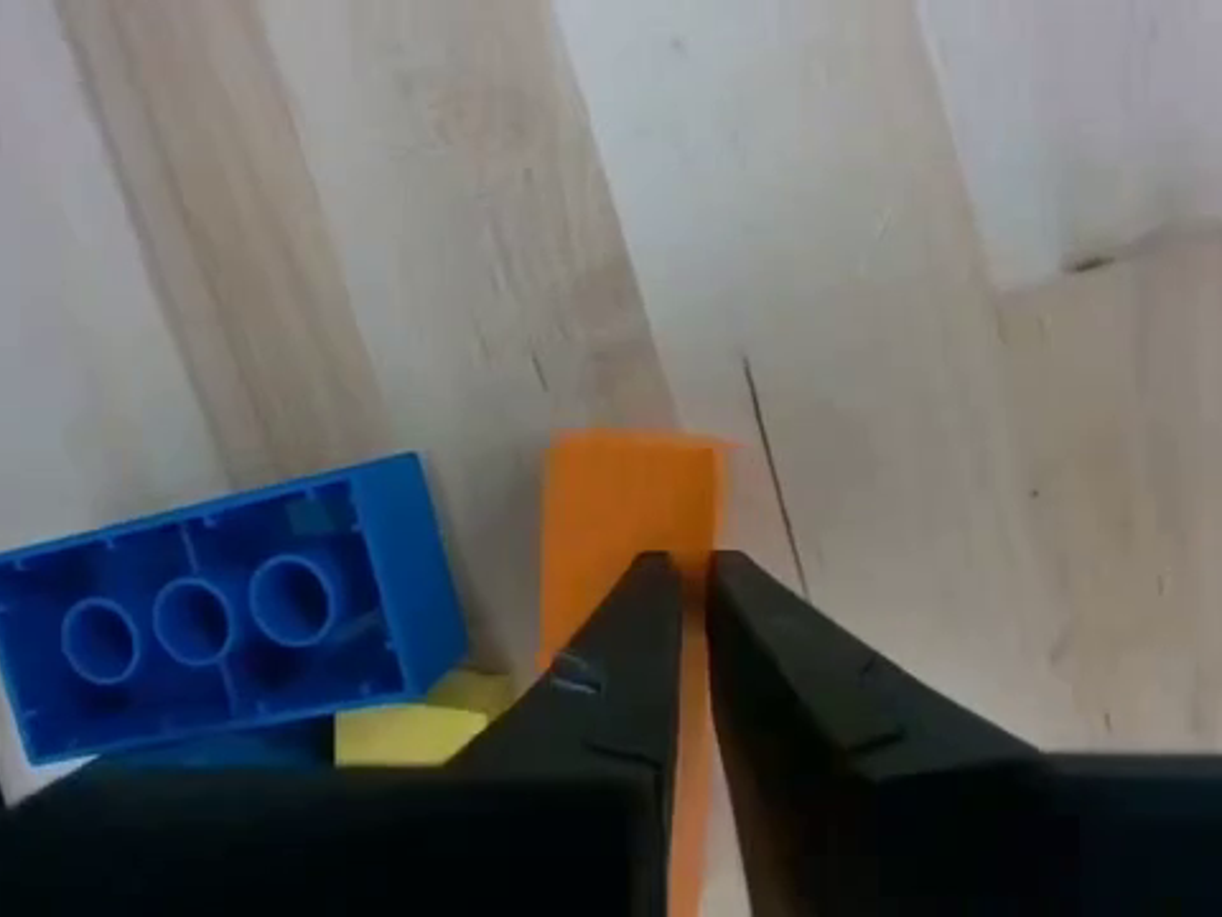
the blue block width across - 3.0 cm
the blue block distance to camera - 10.9 cm
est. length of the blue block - 6.2 cm
